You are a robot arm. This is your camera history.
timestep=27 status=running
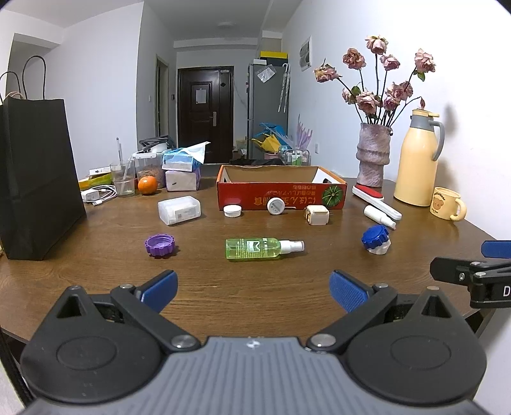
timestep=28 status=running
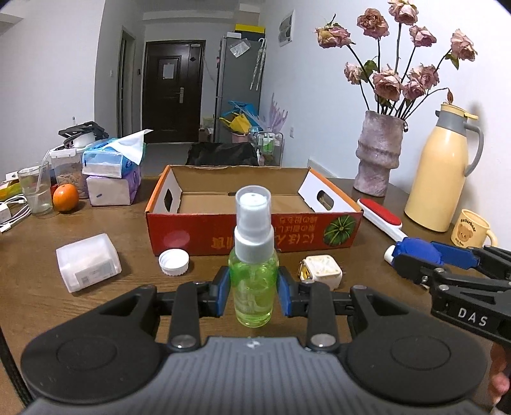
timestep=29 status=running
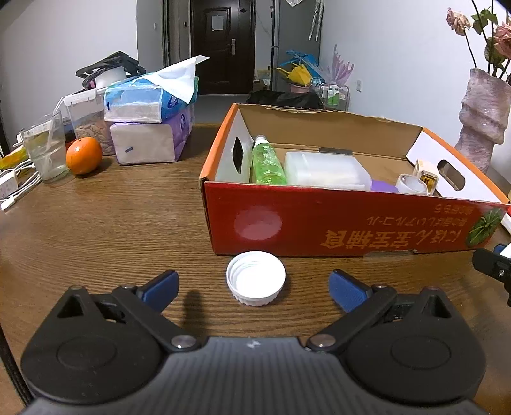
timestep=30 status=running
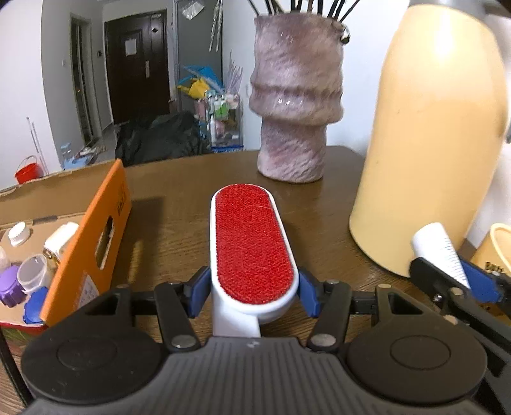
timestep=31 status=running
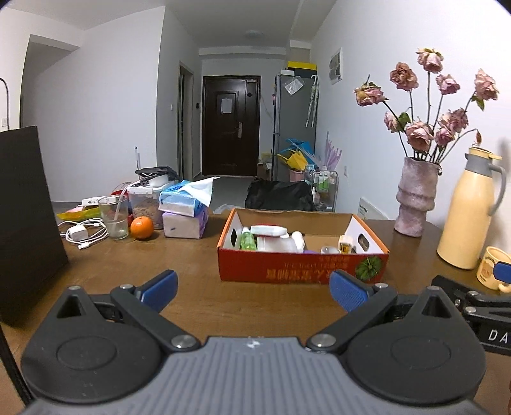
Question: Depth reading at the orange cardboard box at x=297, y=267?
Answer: 0.420 m

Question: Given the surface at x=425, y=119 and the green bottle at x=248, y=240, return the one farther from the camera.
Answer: the surface at x=425, y=119

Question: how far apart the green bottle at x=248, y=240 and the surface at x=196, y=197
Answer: 0.171 m

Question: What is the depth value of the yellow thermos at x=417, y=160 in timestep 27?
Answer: 0.613 m

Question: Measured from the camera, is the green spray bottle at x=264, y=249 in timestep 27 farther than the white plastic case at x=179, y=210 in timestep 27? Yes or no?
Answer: no

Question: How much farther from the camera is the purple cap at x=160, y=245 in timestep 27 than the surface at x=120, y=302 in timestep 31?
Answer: 0.331 m

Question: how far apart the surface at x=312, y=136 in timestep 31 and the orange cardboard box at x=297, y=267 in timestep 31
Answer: 2.943 m

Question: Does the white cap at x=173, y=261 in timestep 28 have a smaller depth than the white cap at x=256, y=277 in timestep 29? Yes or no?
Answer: no

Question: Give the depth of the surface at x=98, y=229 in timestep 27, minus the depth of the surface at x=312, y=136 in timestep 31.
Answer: -2.581 m

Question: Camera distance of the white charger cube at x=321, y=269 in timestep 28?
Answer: 0.286 m

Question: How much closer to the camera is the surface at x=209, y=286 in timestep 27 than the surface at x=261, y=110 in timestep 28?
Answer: 2.465 m

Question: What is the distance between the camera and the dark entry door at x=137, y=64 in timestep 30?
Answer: 3.309 m

